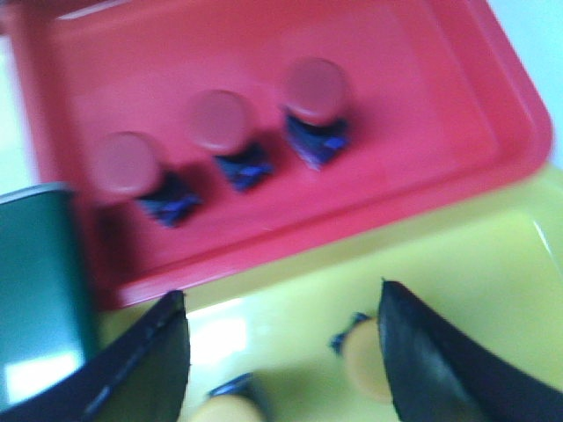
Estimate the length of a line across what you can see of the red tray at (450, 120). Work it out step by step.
Real size: about 32.8 cm
Edge pixels: (40, 163), (499, 28)
Size in pixels = sqrt((499 - 40)^2 + (163 - 28)^2) = 478 px
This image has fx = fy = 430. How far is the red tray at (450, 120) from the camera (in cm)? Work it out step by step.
Distance from the camera = focal length * real size / size in pixels = 430 * 32.8 / 478 = 29.5 cm
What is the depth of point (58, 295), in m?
0.232
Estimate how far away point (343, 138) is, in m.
0.285
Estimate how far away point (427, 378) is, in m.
0.085
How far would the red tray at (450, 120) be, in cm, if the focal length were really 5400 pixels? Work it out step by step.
Distance from the camera = focal length * real size / size in pixels = 5400 * 32.8 / 478 = 370.5 cm
